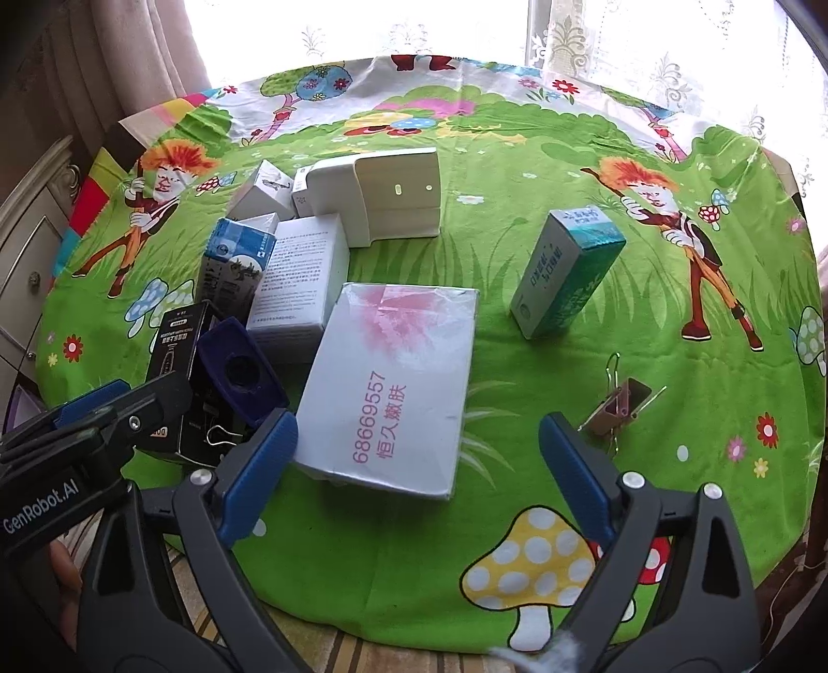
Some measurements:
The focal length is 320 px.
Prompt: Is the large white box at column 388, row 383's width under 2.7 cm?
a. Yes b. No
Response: b. No

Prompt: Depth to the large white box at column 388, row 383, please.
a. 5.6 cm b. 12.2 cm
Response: b. 12.2 cm

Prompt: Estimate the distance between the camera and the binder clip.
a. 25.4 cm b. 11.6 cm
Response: b. 11.6 cm

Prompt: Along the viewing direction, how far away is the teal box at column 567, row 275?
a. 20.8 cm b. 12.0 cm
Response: b. 12.0 cm

